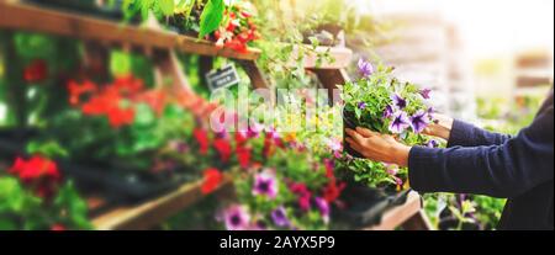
### Based on this photo, what's the distance between the plastic plant pot near (350,126) and the dark blue sleeve near (474,136)? (Unit: m) Digits only.
0.38

### Quick one: depth of the plastic plant pot near (350,126)? (Unit: m) Digits only.
2.54

### More than 5 meters between the camera and the dark blue sleeve near (474,136)? Write 1 for yes and 0 for no.
0

